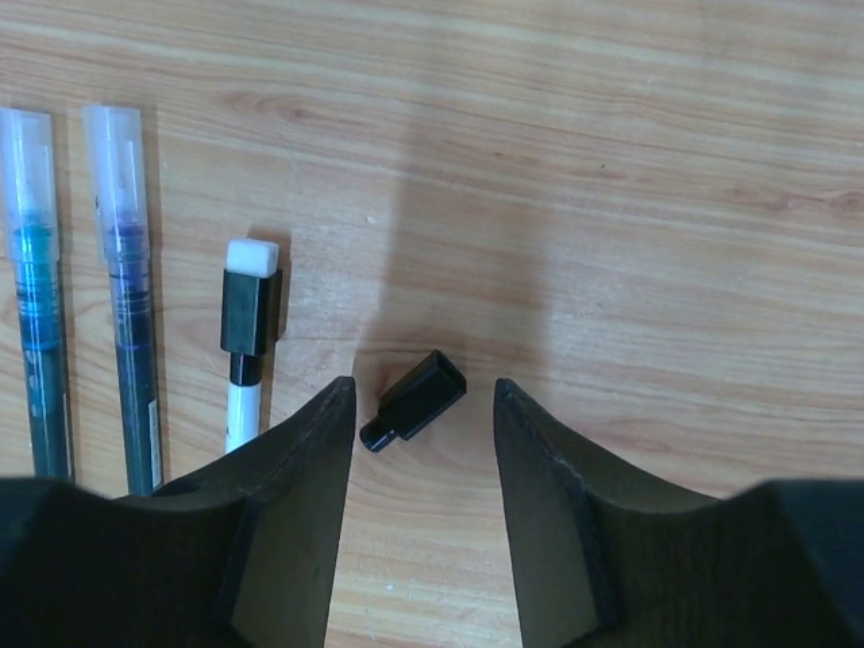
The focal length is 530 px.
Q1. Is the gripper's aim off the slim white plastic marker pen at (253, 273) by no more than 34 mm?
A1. No.

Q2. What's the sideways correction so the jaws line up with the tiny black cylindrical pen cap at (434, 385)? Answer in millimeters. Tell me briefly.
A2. Probably 8 mm right.

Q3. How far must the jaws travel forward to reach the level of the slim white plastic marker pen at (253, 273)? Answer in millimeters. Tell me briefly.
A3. Something like 17 mm.

